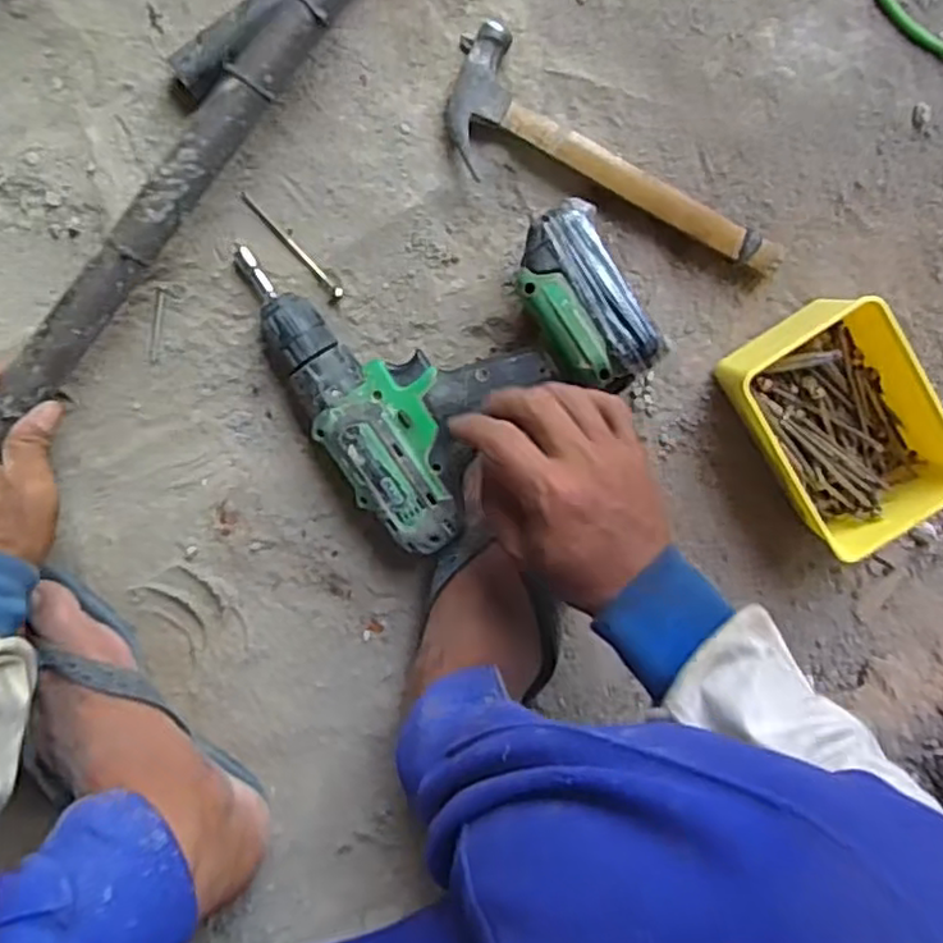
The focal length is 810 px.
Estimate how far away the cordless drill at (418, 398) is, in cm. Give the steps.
Edge pixels: (239, 243), (405, 554)
Physical size ≈ 22.7 cm
Apparent size = √((405 − 239)² + (554 − 243)²) = 353 px
Distance from the camera = focal length × physical size ÷ apparent size = 810 × 22.7 ÷ 353 = 52.1 cm
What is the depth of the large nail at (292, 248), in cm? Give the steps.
Edge pixels: (244, 192), (342, 300)
Physical size ≈ 9.9 cm
Apparent size = √((342 − 244)² + (300 − 192)²) = 146 px
Distance from the camera = focal length × physical size ÷ apparent size = 810 × 9.9 ÷ 146 = 54.9 cm
